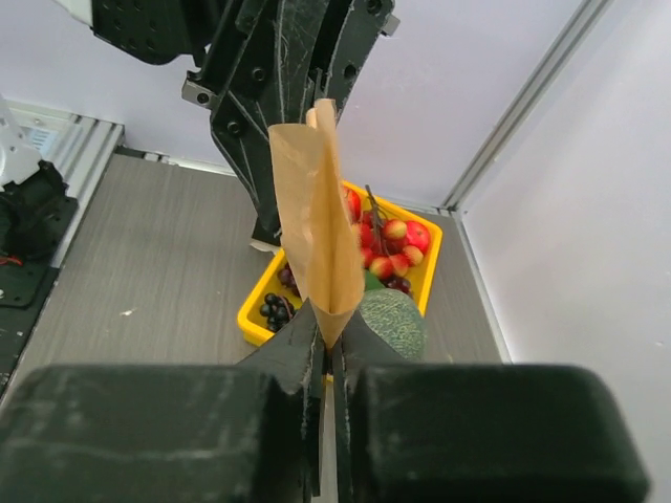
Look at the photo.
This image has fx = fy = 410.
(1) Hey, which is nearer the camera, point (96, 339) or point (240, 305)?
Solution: It looks like point (96, 339) is nearer.
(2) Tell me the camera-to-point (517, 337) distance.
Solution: Close to 720 mm.
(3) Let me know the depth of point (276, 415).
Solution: Around 44 mm.
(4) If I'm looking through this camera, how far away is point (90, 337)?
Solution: About 523 mm from the camera.
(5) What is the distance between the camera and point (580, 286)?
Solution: 615 mm, roughly.
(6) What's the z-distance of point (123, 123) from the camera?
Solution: Looks like 777 mm.
